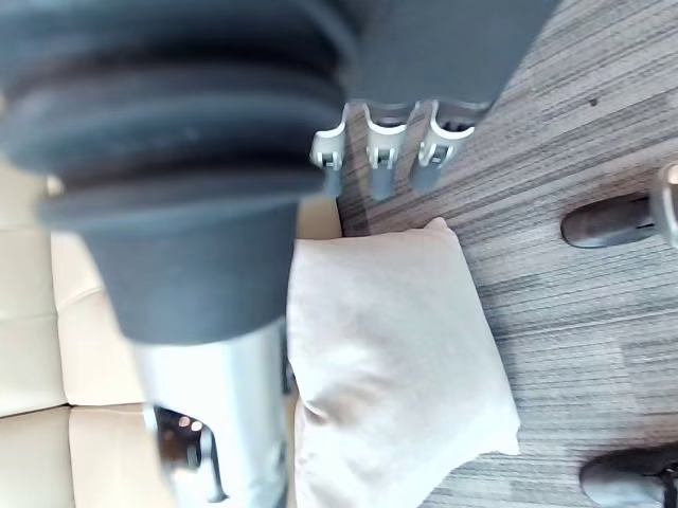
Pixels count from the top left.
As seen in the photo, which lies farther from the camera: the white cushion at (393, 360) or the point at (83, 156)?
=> the white cushion at (393, 360)
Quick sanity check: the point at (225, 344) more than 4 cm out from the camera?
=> yes
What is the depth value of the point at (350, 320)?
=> about 34.0 cm
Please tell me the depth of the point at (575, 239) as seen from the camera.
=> about 44.9 cm
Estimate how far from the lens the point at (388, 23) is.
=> about 6.0 cm
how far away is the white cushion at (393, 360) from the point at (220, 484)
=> about 29.3 cm
